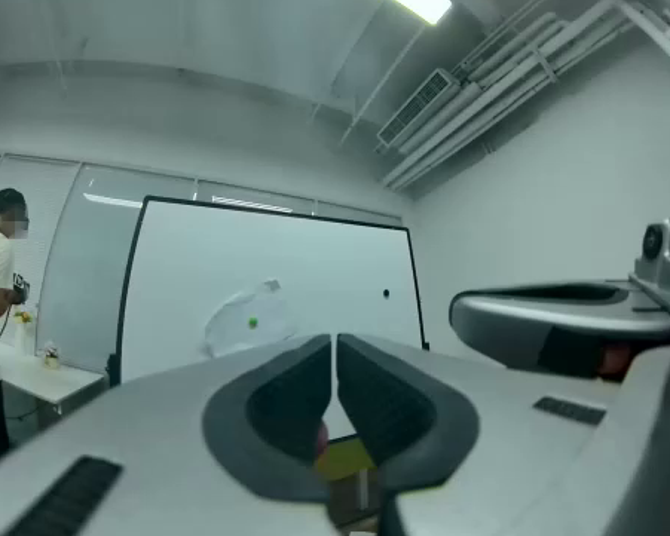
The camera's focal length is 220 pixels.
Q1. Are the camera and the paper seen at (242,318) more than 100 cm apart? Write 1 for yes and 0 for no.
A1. 0

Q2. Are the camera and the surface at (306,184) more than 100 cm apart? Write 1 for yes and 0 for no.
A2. 1

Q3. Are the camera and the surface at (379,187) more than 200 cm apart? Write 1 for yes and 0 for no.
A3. 1

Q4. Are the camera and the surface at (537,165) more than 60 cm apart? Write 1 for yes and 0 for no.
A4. 1

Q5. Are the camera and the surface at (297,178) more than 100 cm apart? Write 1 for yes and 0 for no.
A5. 1

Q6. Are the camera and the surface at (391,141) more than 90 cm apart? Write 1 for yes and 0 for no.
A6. 1

